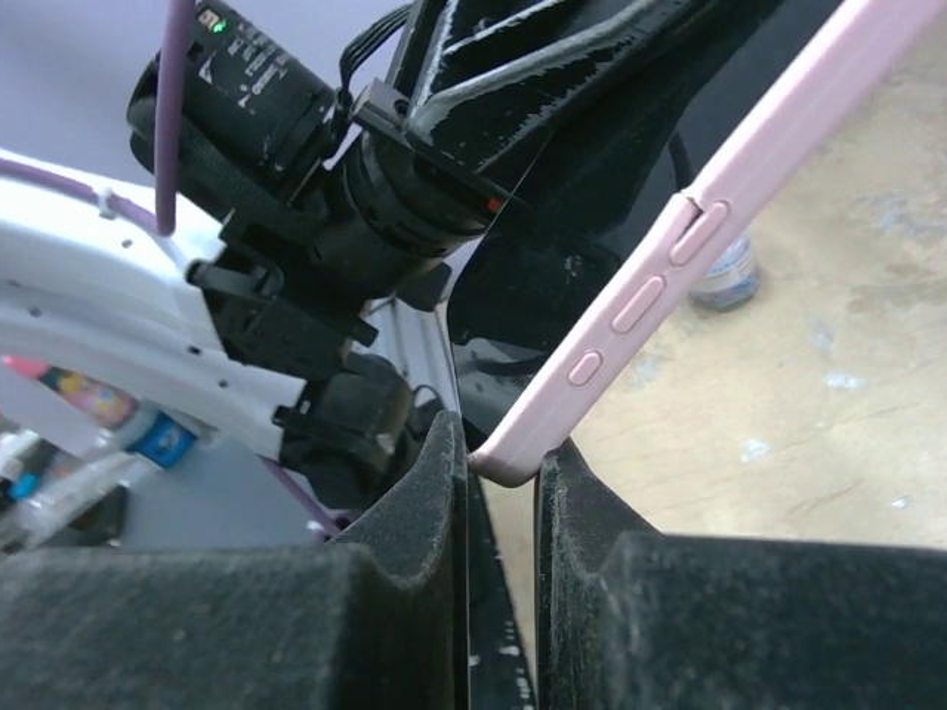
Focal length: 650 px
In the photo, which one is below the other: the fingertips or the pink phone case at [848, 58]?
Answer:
the fingertips
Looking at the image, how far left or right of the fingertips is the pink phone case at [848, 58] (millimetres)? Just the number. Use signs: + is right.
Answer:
45
